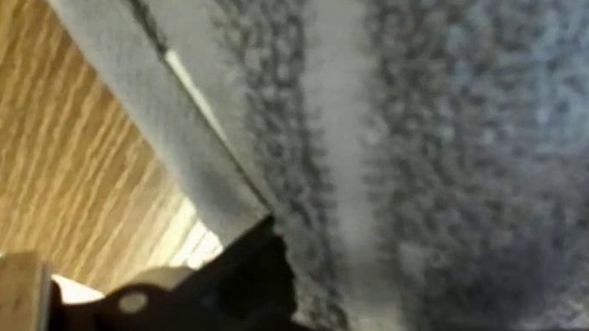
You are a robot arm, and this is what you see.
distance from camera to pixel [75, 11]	12cm.
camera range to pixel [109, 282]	11cm.
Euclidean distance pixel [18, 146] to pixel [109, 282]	6cm.
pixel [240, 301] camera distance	11cm.
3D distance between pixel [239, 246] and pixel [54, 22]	6cm.
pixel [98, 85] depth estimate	13cm.
